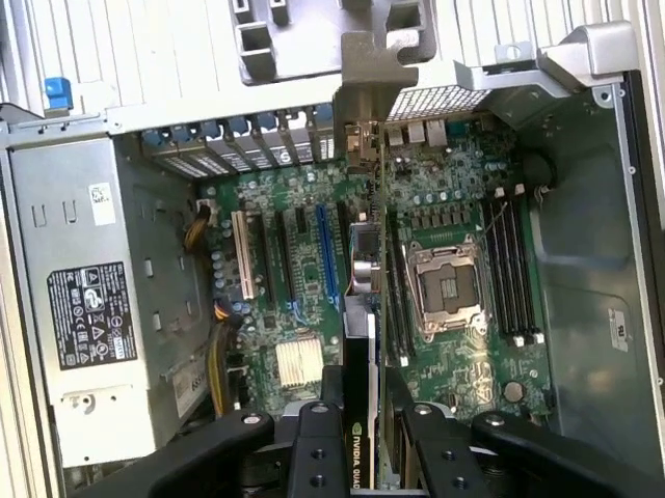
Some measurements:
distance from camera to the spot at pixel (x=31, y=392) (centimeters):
26.3
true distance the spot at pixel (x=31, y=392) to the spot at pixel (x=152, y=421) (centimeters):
7.9
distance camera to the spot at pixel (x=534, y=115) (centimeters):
32.3
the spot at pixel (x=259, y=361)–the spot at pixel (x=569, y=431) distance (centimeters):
31.0
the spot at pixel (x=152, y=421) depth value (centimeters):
26.8
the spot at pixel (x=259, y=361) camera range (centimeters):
41.0
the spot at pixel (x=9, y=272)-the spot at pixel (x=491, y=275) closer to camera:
spot at pixel (x=9, y=272)
